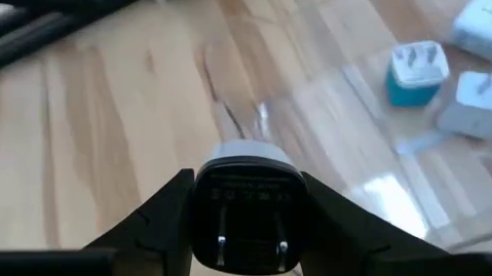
Operator: Is the breadth of the white plug block smaller than 1 cm?
A. Yes
B. No
Robot: B
Operator: Depth of the white plug block from the viewer?
A. 4.7 cm
B. 8.0 cm
Robot: B
